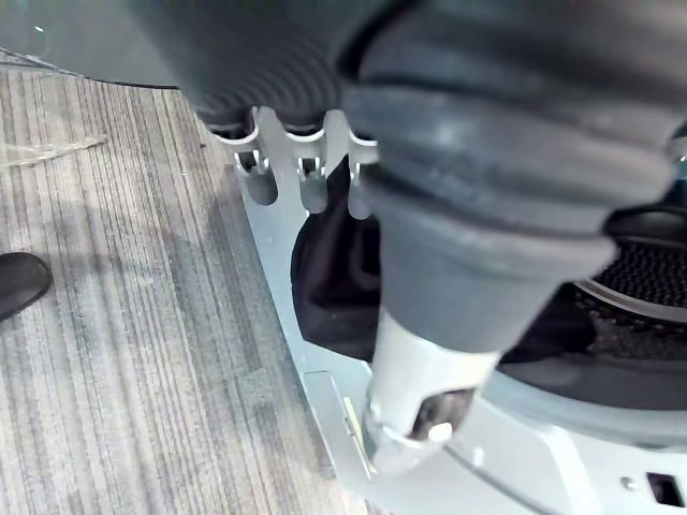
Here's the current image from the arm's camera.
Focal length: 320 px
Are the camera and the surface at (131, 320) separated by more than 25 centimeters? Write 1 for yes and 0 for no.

1

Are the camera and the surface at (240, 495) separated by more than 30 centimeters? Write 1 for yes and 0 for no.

1

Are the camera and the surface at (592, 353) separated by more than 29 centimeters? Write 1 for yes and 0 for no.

0

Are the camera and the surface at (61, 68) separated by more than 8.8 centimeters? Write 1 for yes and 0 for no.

1

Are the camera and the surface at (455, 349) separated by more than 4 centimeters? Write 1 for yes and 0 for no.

1

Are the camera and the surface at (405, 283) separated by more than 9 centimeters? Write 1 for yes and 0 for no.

0

